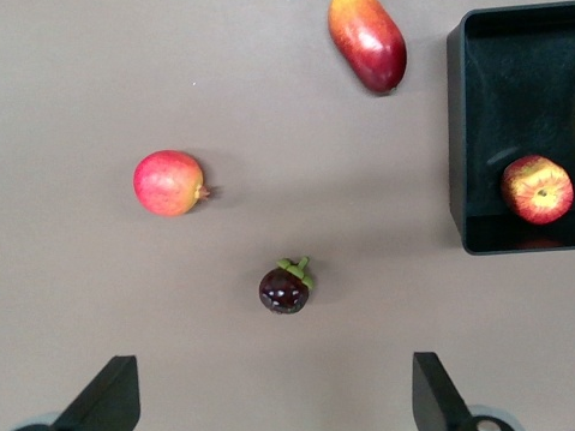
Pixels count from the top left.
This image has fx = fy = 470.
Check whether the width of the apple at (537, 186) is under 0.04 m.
No
